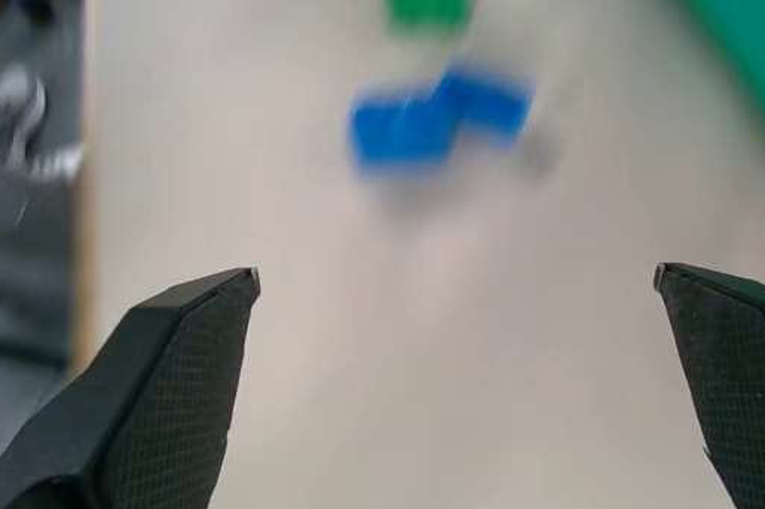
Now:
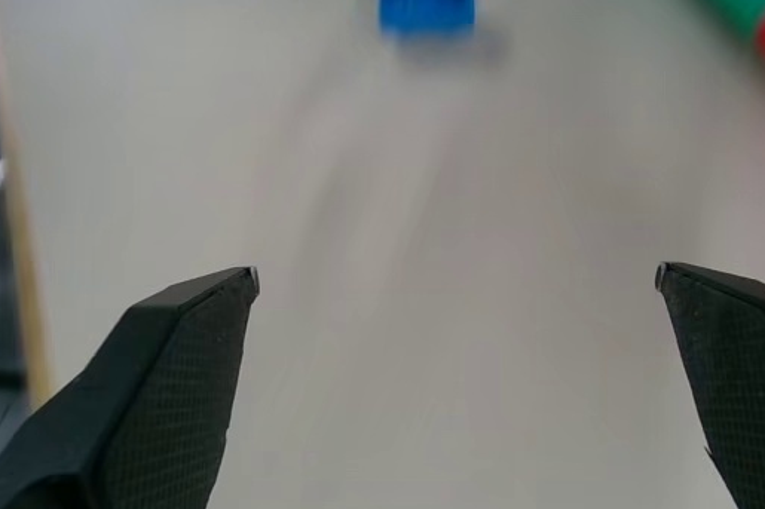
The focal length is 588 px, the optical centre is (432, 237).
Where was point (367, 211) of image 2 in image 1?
[402, 282]
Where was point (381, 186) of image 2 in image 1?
[418, 259]
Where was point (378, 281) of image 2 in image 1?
[403, 352]
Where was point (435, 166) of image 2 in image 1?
[471, 247]
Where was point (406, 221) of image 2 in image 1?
[437, 297]
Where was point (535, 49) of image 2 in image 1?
[582, 142]
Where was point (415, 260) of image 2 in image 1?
[440, 337]
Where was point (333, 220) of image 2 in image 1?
[370, 286]
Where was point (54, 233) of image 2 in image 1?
[120, 263]
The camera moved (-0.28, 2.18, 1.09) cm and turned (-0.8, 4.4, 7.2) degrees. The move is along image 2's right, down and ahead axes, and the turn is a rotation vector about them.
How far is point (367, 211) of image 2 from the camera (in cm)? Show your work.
Same point in image 1: (402, 282)
Lens distortion: small
Corrected for the turn = (402, 282) rotated by (0.8, -4.4, -7.2) degrees = (362, 280)
Shift in y = 280 - 211 = 69 px
Pixels from centre = 280 - 237 = 43 px
Depth = (focal length * move down - pixels from centre * move ahead) / shift = (588 * 2.18 - 43 * 1.09) / 69 = (1281.84 - 46.87) / 69 = 1234.97 / 69 = 17.9 cm
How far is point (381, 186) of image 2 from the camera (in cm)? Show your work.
Same point in image 1: (418, 259)
Lens distortion: small
Corrected for the turn = (418, 259) rotated by (0.8, -4.4, -7.2) degrees = (375, 255)
Shift in y = 255 - 186 = 69 px
Pixels from centre = 255 - 237 = 18 px
Depth = (focal length * move down - pixels from centre * move ahead) / shift = (588 * 2.18 - 18 * 1.09) / 69 = (1281.84 - 19.62) / 69 = 1262.22 / 69 = 18.3 cm
